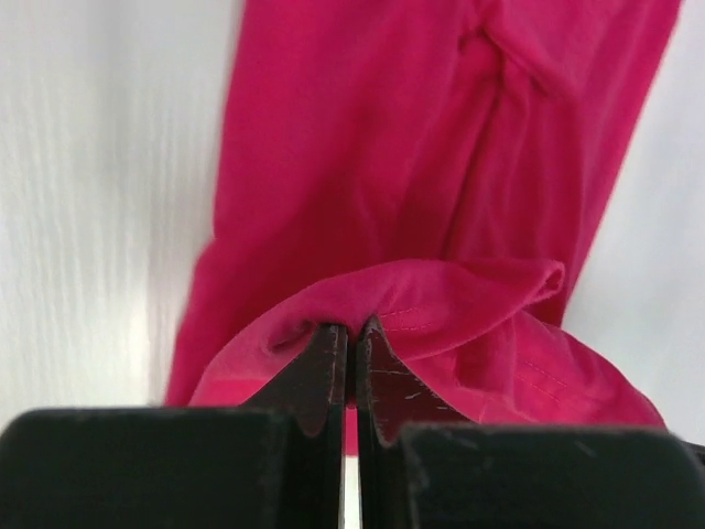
The z-distance from the camera to the spot at pixel (x=223, y=310) is 8.1 inches.
Seen from the camera, the spot at pixel (x=203, y=168) lies at a depth of 7.5 inches.
The photo places the spot at pixel (x=99, y=104) at a depth of 6.8 inches.
Of the spot at pixel (x=574, y=291) and the spot at pixel (x=447, y=313), the camera is closer to the spot at pixel (x=447, y=313).
Relative to the spot at pixel (x=155, y=36), the spot at pixel (x=674, y=316) is further back by 6.6 inches.
The spot at pixel (x=447, y=313) and the spot at pixel (x=155, y=36) are 5.8 inches apart.
